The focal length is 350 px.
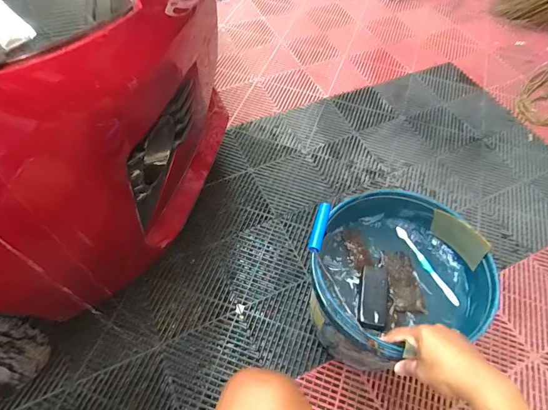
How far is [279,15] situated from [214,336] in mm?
1505

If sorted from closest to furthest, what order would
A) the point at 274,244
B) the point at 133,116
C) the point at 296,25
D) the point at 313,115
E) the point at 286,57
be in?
the point at 133,116, the point at 274,244, the point at 313,115, the point at 286,57, the point at 296,25

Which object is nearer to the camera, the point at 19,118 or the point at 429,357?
the point at 19,118

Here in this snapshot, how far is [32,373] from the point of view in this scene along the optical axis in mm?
661

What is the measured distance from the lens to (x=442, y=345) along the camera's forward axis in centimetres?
46.1

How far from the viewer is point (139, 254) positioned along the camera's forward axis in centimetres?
63.4

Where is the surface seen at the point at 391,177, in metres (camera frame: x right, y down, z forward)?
(0.385, -0.091, 1.138)

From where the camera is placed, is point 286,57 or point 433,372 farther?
point 286,57

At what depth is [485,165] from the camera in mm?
1192

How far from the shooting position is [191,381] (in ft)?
2.599

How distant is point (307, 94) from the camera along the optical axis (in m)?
1.353

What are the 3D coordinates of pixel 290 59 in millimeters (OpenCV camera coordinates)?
(70, -619, 1474)

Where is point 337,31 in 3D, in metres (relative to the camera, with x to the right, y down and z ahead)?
(0.297, -0.806, 1.615)

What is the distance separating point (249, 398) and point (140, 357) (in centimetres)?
46.1

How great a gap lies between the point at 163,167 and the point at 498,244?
98.7 centimetres

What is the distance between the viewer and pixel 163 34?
491 millimetres

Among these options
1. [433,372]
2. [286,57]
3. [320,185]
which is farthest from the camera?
[286,57]

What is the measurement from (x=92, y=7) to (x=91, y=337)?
0.719 metres

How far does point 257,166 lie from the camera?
114.7cm

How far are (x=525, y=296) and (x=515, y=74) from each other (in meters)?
1.082

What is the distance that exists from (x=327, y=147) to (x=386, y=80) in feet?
1.599

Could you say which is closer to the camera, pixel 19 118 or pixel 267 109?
pixel 19 118

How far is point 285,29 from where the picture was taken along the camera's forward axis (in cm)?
161.3
